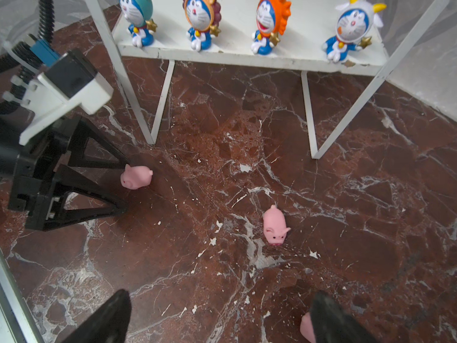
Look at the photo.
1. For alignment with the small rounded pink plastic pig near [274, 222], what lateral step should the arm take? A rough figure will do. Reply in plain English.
Laterally, the small rounded pink plastic pig near [274, 222] lies away from the gripper tips by 8 centimeters to the right.
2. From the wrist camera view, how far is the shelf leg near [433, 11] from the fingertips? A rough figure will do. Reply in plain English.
The gap from the gripper tips to the shelf leg near [433, 11] is around 26 centimeters.
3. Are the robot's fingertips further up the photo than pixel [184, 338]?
Yes.
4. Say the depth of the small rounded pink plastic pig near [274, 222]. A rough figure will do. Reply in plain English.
From the viewpoint of this photo, the small rounded pink plastic pig near [274, 222] is 28 centimeters away.
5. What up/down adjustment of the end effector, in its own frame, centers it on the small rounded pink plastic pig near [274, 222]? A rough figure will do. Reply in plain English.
The up/down offset of the small rounded pink plastic pig near [274, 222] from the tool axis, in gripper coordinates, is 8 centimeters down.
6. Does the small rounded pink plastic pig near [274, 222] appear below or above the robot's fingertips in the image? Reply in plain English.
In the image, the small rounded pink plastic pig near [274, 222] is above the robot's fingertips.
